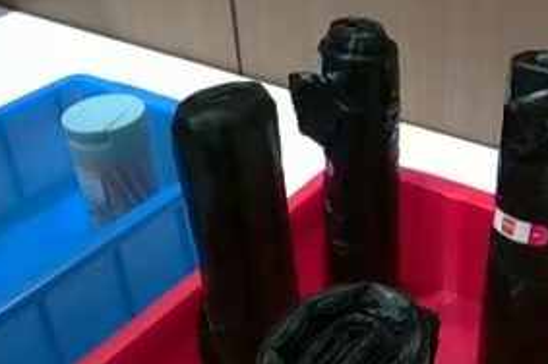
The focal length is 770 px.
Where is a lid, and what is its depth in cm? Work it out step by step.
Pixel: (105, 126)
Edges: (62, 124), (146, 124)
Apparent size = 146 - 62 = 84 px
Actual size: about 4.7 cm
Depth = focal length * actual size / apparent size = 770 * 4.7 / 84 = 43.1 cm
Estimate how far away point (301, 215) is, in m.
0.404
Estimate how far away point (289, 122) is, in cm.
61.7
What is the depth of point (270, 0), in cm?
63.7
